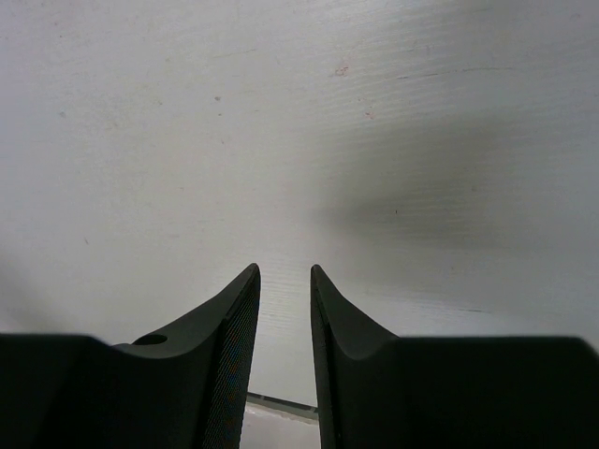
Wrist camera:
Query: I want to know how far the spot at <255, 56> is from the camera. Answer in cm. Format: JSON
Result: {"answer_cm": 16.0}
Query: Estimate how far the spot at <328, 166> lies from the spot at <398, 263> in the physical scene. Answer in cm. Format: JSON
Result: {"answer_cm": 6.9}
Query: Assess if the spot at <521, 154> is at a larger distance from the camera than the spot at <398, 263>. Format: JSON
Result: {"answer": false}
Query: For this image, determine the depth of the spot at <343, 146>. Answer in cm. Format: JSON
Result: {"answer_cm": 17.3}
Query: Find the depth of the spot at <534, 143>. Answer in cm. Format: JSON
Result: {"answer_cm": 14.3}
Query: depth of the spot at <92, 127>
Answer in cm. Format: JSON
Result: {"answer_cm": 22.3}
Query: Depth to the spot at <328, 166>, please. Answer in cm. Format: JSON
Result: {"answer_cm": 18.2}
Query: Work out how far the spot at <92, 127> is from the spot at <343, 146>. Answer in cm. Format: JSON
Result: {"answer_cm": 15.8}
